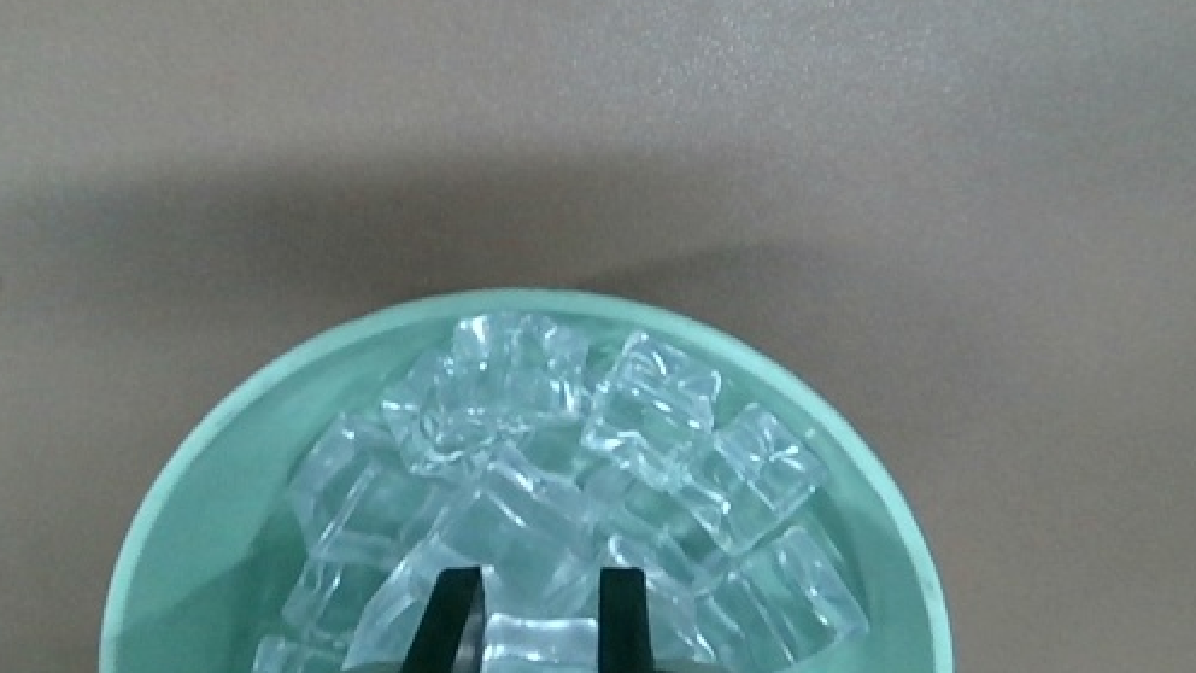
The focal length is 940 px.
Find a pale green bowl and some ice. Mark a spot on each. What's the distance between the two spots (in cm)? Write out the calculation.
Pale green bowl: at (206, 568), depth ≈ 16.2 cm
Ice: at (652, 411), depth ≈ 17.0 cm
Difference in the image plane ≈ 8.3 cm
Depth difference = 17.0 - 16.2 = 0.8 cm
Straight-line distance = √(difference in the image plane² + depth difference²) = √(8.3² + 0.8²) = 8.3 cm
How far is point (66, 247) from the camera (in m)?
0.190
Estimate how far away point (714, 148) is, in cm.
18.6
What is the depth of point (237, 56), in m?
0.184
